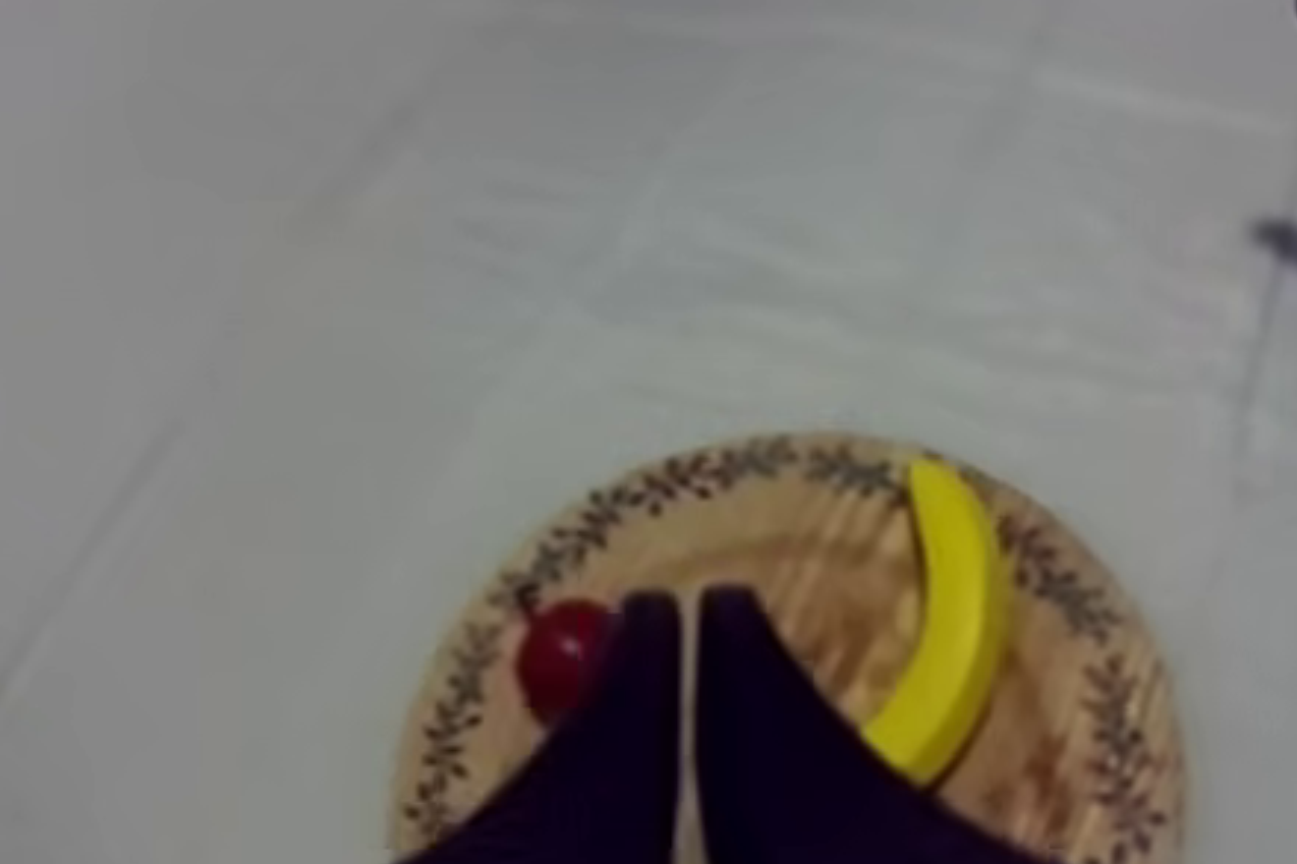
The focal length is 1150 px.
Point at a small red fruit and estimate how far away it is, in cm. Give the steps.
Position in the image: (564, 626)
Endpoints: (534, 716), (579, 600)
Size in pixels = √((579 - 534)² + (716 - 600)²) = 124 px
Physical size ≈ 5.2 cm
Depth = focal length × physical size / size in pixels = 1150 × 5.2 / 124 = 48.2 cm
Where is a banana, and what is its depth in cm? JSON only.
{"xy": [930, 715], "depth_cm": 42.0}
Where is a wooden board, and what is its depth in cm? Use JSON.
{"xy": [770, 511], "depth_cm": 52.6}
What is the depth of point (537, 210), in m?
0.693
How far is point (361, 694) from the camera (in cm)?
53.0
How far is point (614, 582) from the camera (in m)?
0.524
